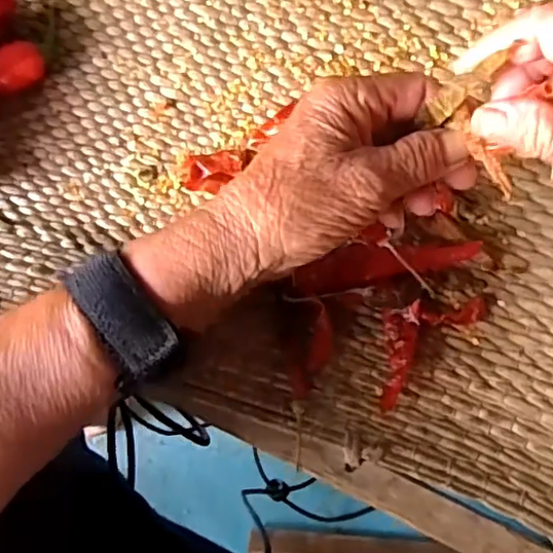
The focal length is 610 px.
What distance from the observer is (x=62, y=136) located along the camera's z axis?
1.202ft

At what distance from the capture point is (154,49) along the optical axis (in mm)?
369

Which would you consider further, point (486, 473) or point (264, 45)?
point (264, 45)

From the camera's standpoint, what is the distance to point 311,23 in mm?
364

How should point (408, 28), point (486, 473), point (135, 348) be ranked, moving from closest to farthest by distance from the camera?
point (135, 348), point (486, 473), point (408, 28)

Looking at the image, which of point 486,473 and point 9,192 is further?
point 9,192

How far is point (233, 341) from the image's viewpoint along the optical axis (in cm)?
33.6

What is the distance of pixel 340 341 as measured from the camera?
0.339 meters

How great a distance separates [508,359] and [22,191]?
29.2 centimetres

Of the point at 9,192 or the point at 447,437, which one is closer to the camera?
the point at 447,437

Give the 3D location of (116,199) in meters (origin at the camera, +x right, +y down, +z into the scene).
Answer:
(-0.092, -0.045, 0.363)

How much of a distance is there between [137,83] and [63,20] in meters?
0.063

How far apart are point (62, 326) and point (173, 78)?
0.192 m

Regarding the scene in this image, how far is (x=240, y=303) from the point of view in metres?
0.338

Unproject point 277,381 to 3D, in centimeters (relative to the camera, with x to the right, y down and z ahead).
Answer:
(0.1, 5.6, 33.2)

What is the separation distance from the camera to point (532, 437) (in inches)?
12.52

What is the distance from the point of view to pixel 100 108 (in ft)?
1.206

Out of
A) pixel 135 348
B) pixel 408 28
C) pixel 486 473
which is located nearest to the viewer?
pixel 135 348

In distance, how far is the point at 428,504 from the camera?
319 millimetres

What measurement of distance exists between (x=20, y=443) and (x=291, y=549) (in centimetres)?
49.5

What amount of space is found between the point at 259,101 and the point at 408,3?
112 mm

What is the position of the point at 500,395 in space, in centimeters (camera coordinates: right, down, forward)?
(12.1, 6.4, 32.5)

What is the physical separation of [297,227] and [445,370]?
0.474 ft
